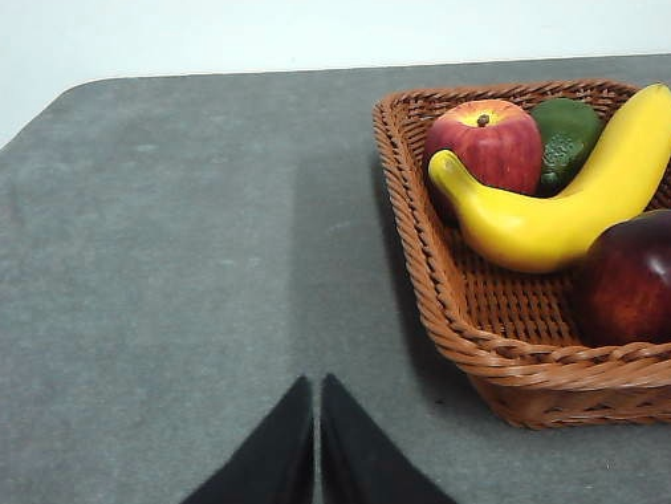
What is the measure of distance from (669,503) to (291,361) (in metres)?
0.16

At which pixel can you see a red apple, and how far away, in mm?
[483,143], 335 mm

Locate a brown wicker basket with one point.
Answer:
(466,315)

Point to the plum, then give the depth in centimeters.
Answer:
(657, 277), 25.1 centimeters

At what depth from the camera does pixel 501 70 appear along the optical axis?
67.0 cm

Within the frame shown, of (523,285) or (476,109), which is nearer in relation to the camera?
(523,285)

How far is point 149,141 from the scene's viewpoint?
1.740 feet

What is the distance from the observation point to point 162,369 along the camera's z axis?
0.29 m

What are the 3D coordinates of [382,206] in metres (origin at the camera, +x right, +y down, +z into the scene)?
(0.033, -0.032, 0.421)

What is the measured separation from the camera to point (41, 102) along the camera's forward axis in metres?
0.69

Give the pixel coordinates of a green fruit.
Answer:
(565, 135)

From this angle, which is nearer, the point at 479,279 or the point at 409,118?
the point at 479,279

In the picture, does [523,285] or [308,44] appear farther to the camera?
[308,44]

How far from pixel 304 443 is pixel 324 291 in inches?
9.58

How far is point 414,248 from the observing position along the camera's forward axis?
268mm

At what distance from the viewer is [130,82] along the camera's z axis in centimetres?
68.0

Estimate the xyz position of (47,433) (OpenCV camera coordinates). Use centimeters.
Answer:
(-12.5, 7.9, 25.9)

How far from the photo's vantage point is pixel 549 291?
0.32 metres

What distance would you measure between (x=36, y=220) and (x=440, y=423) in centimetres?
31.1

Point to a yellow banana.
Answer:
(574, 195)

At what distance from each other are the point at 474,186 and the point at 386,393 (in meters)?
0.11

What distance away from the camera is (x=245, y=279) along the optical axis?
35.2 cm
